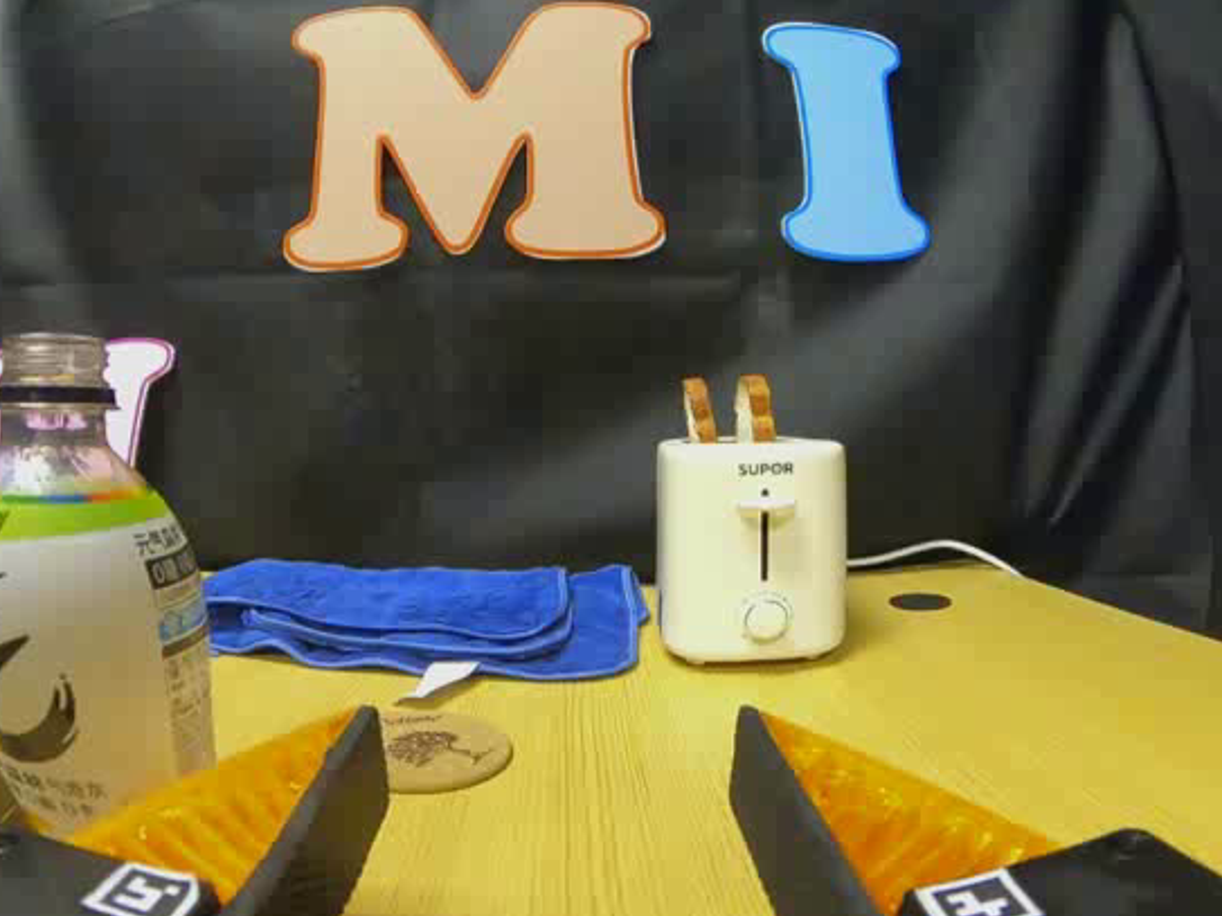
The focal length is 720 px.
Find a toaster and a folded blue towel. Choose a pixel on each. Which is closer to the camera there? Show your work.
Toaster: at (750, 545), depth ≈ 45.0 cm
Folded blue towel: at (421, 613), depth ≈ 52.9 cm
Depths: 45.0 < 52.9
Closer: toaster
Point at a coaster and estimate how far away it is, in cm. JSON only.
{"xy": [448, 750], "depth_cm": 34.3}
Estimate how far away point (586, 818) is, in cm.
28.2
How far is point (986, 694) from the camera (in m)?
0.366
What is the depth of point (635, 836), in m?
0.266
